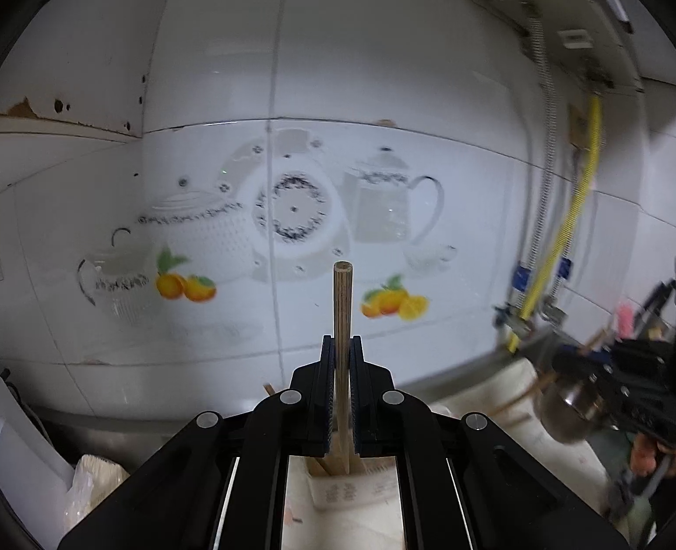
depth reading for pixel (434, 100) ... 9.7 inches
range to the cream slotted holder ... 9.4 inches
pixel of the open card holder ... open card holder not found
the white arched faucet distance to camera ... no white arched faucet visible
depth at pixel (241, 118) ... 7.9 inches
